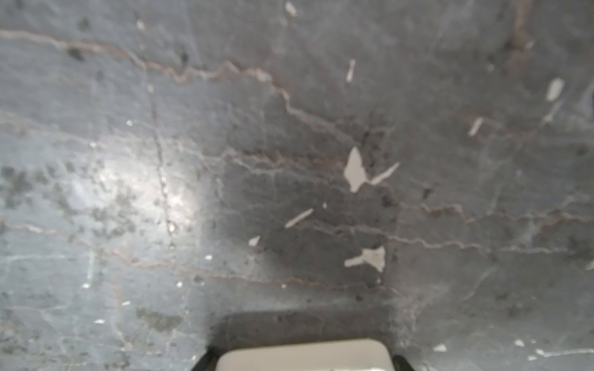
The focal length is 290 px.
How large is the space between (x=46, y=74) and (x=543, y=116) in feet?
0.327

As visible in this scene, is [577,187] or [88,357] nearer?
[577,187]

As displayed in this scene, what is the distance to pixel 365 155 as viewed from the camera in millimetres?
64

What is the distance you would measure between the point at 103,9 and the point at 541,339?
5.67 inches

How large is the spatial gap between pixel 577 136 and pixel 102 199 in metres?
0.108

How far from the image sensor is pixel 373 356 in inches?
3.26

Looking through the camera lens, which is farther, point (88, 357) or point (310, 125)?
point (88, 357)

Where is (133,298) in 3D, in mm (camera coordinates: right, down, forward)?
(-46, 30, 81)

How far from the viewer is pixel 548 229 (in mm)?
73

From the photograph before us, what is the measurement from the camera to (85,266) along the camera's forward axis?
0.250 feet

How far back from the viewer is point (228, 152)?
6.3 centimetres

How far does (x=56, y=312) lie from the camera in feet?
0.272

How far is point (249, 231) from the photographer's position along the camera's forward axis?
2.83 inches

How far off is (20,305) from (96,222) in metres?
0.040

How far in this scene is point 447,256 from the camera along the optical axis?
0.250 ft

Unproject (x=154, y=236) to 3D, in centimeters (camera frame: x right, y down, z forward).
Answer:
(-3.5, 1.2, 7.2)

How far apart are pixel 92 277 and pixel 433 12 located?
9.8 centimetres

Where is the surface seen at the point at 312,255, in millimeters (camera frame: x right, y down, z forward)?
(4, 18, 75)

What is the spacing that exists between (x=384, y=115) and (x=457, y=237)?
38mm

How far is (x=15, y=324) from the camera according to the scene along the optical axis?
0.085 m

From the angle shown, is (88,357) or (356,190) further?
(88,357)
